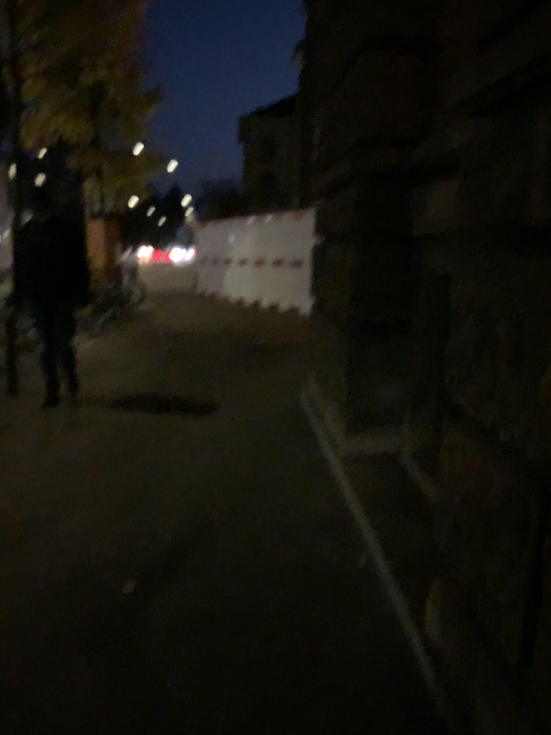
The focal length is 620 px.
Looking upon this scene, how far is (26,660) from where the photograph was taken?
2.06 metres

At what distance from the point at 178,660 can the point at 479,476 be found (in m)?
1.17

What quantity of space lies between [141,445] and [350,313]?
176cm

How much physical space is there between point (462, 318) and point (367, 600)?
3.98 feet

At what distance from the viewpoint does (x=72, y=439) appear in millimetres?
4465

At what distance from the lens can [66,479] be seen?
12.1 ft

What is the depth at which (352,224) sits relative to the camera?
11.7 feet

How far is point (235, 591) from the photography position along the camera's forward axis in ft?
8.05

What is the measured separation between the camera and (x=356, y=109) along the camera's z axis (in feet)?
11.3

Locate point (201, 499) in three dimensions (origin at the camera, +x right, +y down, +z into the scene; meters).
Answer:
(-0.40, 0.76, 3.36)

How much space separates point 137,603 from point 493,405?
62.8 inches

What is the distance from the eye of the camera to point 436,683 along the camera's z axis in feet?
6.15

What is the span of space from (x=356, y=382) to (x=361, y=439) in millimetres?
396

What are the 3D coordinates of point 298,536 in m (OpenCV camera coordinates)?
(0.11, 0.84, 2.91)

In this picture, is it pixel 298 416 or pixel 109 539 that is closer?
pixel 109 539

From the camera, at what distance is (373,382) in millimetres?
3689

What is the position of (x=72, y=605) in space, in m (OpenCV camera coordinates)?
(-0.78, 0.94, 2.36)

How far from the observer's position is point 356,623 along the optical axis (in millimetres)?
2232

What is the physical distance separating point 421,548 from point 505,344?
1.42 m
